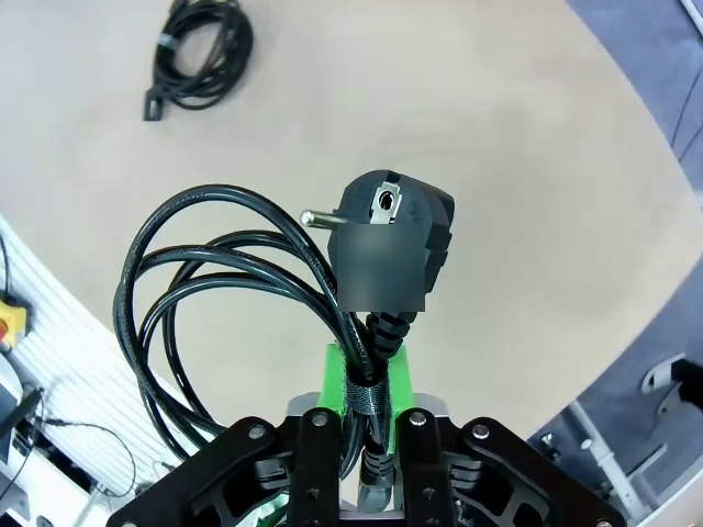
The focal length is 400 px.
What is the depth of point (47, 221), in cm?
36.2
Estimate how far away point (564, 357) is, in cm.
41.2
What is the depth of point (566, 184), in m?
0.349
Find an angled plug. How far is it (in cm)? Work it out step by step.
Pixel: (393, 236)
Opposite edges: (372, 312), (380, 171)
Size in pixels = √((380 − 372)² + (312 − 171)²) = 141 px
Real size ≈ 3.9 cm
Distance = focal length × real size / size in pixels = 400 × 3.9 / 141 = 11.1 cm
